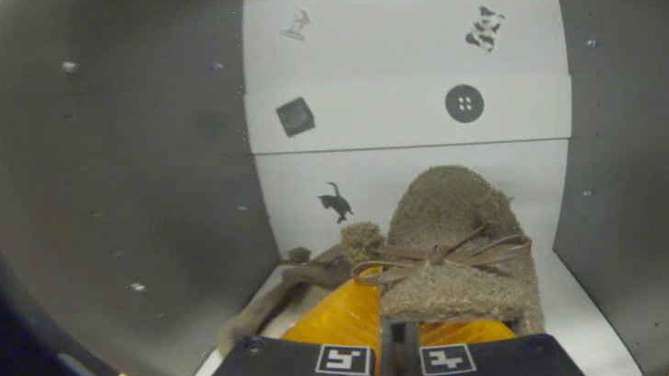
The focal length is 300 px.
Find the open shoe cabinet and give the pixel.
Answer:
[96,116]

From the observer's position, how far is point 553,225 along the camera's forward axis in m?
0.276

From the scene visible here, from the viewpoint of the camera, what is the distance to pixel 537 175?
0.261 m

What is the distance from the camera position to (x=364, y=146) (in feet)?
0.971

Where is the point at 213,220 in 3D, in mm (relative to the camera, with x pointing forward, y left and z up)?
(263, 113, -36)

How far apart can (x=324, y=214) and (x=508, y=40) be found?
286 millimetres

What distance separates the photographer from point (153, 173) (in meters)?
0.197

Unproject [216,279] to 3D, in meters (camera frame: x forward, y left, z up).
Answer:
(0.257, 0.113, -0.099)

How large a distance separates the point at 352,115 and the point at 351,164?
57mm

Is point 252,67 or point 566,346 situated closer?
point 566,346

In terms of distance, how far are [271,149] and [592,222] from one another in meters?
0.338

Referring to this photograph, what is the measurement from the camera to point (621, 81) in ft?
0.439

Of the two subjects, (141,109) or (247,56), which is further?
(247,56)

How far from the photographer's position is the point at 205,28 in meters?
0.228

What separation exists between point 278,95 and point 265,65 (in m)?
0.041

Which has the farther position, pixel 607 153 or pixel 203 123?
pixel 203 123

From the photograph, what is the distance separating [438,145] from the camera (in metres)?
0.277

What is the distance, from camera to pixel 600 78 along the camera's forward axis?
16.2 centimetres
